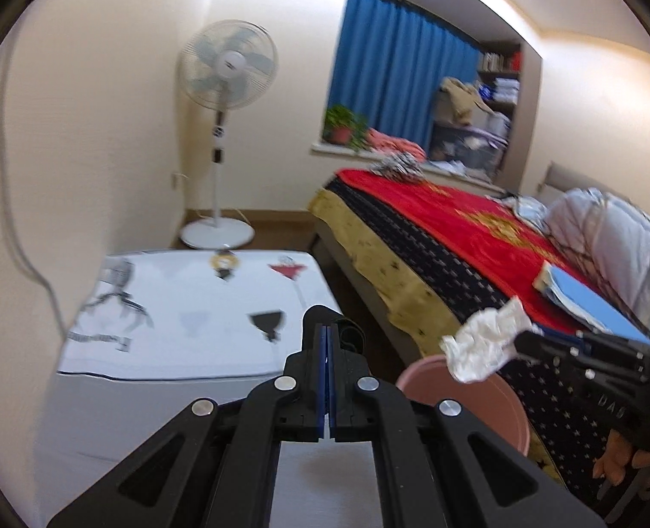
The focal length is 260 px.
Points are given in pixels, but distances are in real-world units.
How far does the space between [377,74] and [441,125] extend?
0.787 meters

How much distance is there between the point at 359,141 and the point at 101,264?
1.816m

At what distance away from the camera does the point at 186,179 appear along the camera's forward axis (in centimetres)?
131.1

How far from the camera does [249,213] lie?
5.104ft

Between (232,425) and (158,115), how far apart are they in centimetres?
103.2

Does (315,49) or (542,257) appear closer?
(542,257)

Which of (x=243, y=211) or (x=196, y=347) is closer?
(x=196, y=347)

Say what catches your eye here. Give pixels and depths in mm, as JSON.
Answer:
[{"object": "white printed cloth", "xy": [190, 311], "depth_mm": 395}, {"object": "bin", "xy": [490, 393], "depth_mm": 360}, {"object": "tissue", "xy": [481, 341], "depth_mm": 154}]

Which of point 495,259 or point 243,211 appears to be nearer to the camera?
point 495,259

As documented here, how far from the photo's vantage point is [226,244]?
1.217 m

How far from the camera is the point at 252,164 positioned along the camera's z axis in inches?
55.50

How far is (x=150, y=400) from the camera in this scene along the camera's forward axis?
24.1 centimetres

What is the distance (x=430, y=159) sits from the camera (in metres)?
2.383

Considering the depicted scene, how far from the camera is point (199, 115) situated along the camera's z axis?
1.158 meters

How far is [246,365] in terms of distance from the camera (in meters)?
0.328

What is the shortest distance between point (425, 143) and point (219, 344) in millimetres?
2637

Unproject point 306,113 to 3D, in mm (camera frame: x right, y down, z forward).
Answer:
(-111, -873, 1350)

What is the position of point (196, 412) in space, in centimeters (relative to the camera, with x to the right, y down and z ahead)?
(-3.7, 4.2, 6.0)
